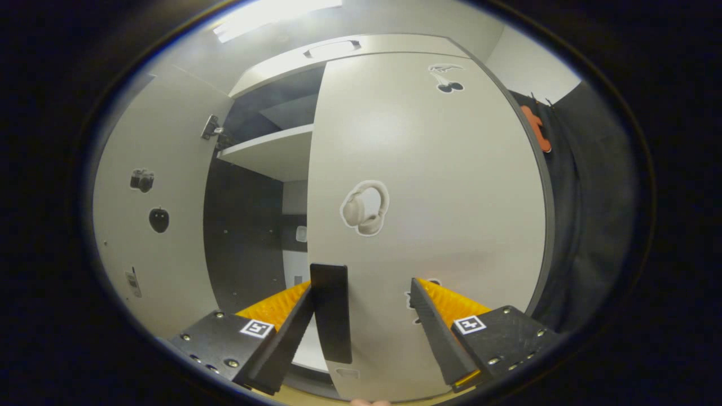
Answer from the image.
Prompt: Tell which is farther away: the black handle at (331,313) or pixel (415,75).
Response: pixel (415,75)

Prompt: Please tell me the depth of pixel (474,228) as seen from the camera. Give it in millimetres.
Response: 144 millimeters

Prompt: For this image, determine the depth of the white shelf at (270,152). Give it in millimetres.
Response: 288 millimeters

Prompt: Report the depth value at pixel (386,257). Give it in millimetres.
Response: 157 millimeters

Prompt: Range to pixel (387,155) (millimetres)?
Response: 166 millimeters

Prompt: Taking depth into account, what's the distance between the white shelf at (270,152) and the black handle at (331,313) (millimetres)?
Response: 303 millimeters

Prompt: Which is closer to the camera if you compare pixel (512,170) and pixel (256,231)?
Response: pixel (512,170)

